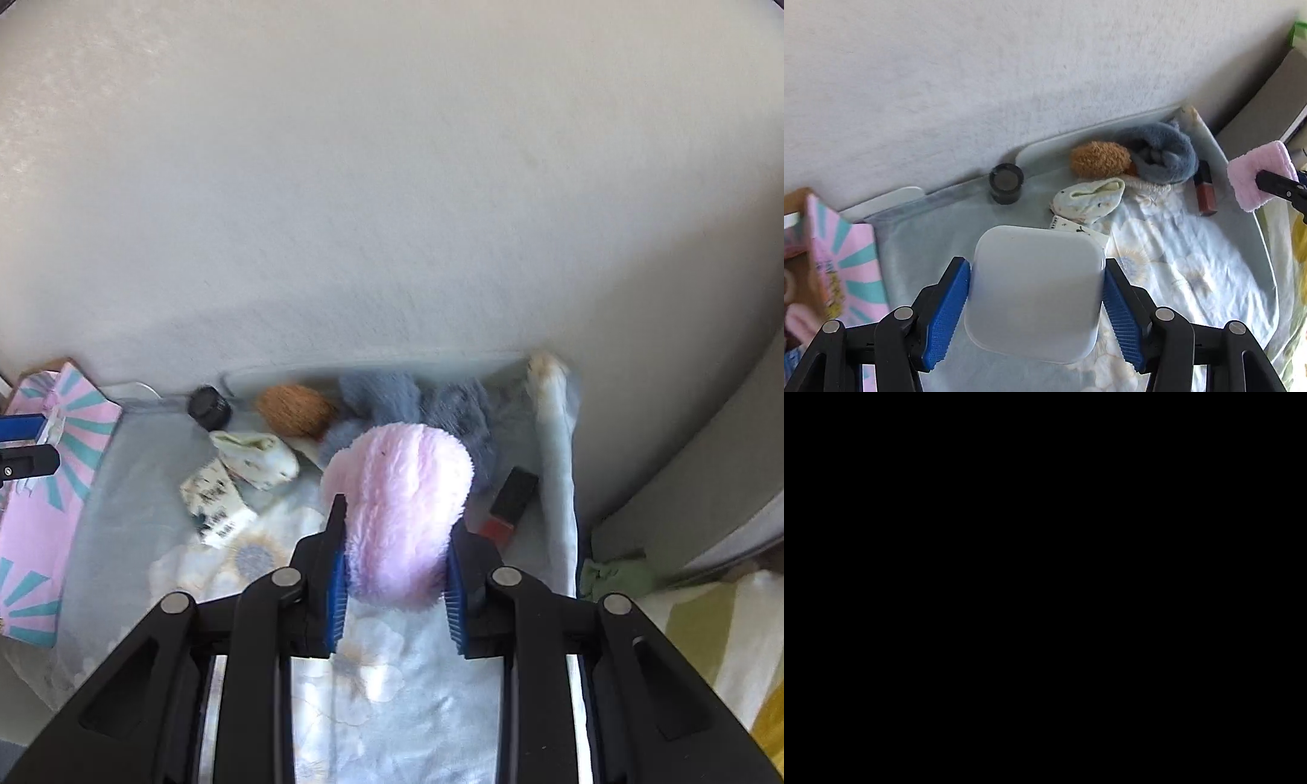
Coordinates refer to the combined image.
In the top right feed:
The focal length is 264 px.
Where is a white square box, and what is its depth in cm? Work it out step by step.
Pixel: (1036, 292)
Edge pixels: (969, 284), (1101, 301)
Apparent span = √((1101 − 969)² + (301 − 284)²) = 133 px
Real span ≈ 5.8 cm
Depth = focal length × real span ÷ apparent span = 264 × 5.8 ÷ 133 = 11.5 cm
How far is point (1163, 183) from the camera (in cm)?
28.9
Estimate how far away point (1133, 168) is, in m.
0.294
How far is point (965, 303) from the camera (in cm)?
11.0
